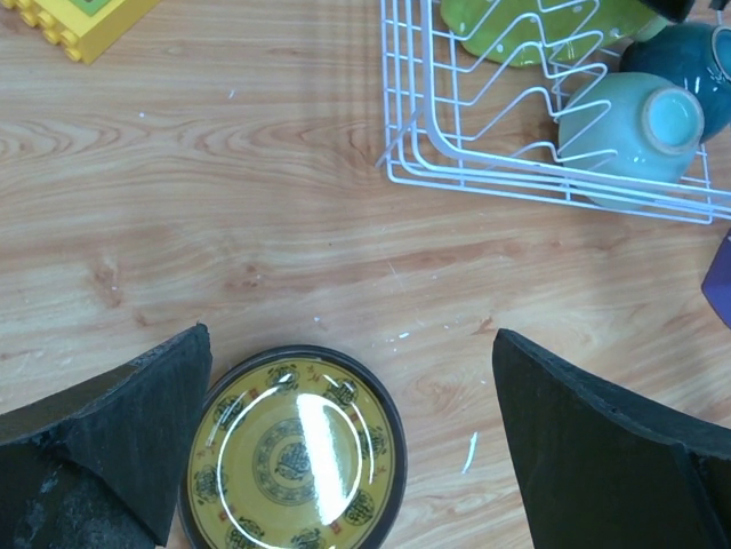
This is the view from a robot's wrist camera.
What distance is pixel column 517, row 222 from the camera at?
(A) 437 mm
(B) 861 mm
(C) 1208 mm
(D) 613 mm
A
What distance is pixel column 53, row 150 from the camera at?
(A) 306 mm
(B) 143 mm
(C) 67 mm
A
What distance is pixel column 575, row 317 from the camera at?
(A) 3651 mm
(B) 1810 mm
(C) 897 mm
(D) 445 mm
D
